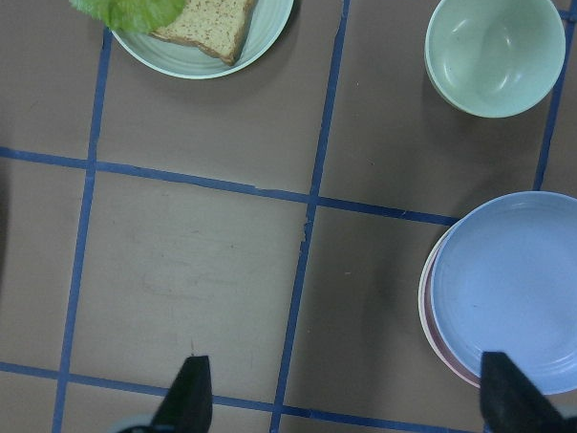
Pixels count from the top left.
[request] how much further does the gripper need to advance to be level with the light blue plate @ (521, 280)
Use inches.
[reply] 12.9 inches.
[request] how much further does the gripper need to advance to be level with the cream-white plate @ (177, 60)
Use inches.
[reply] 12.7 inches.
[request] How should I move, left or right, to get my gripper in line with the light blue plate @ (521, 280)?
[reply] Right.
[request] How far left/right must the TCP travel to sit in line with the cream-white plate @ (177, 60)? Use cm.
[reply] 15.2 centimeters to the left.
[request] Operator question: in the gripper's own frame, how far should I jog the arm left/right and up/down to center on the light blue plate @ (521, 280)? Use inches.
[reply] 8.7 inches to the right and 2.5 inches down.
